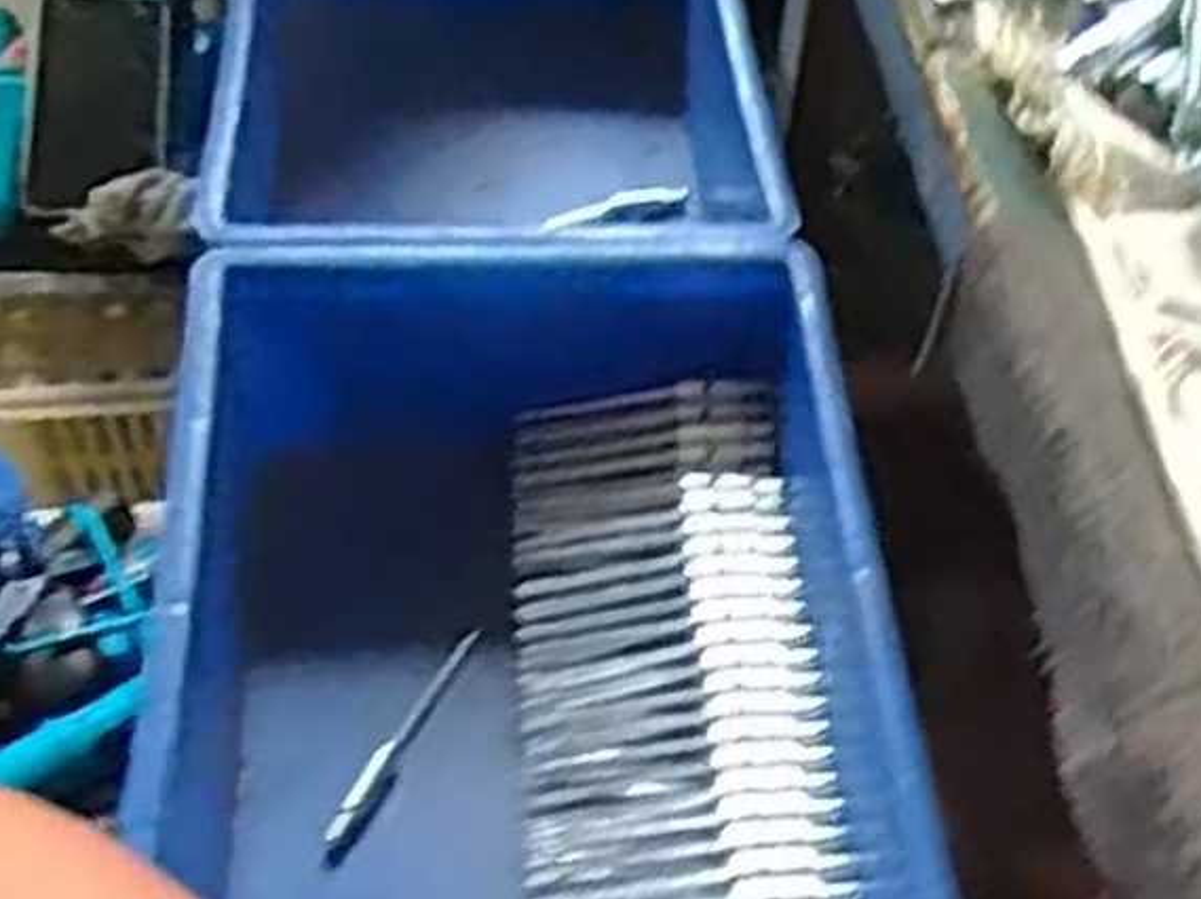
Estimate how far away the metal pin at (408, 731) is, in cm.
72.4
